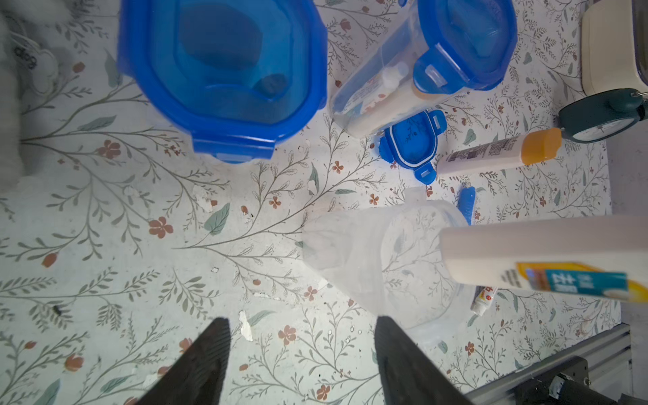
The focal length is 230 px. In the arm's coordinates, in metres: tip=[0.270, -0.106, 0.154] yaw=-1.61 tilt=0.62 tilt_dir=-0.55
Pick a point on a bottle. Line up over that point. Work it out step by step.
Bottle: pixel (532, 148)
Going straight down, the gripper lands at: (260, 262)
Offset right in the picture ≈ 0.257 m
Offset up in the picture ≈ 0.108 m
Picture right, in the arm's axes = (cos(yaw), sin(yaw)) = (cos(-1.61), sin(-1.61)) = (-0.039, -0.999)
Picture up, in the arm's axes = (-sin(yaw), cos(yaw)) = (0.999, -0.039)
Move = offset right * picture right + offset up * picture up = 0.257 * (-0.039, -0.999) + 0.108 * (0.999, -0.039) = (0.098, -0.261) m
New position = tip + move = (0.270, -0.106) + (0.098, -0.261) = (0.368, -0.367) m
Distance to move = sqrt(0.098^2 + (-0.261)^2) = 0.279 m
Lined up to begin with (within 0.02 m)? 0.279 >= 0.02, so no
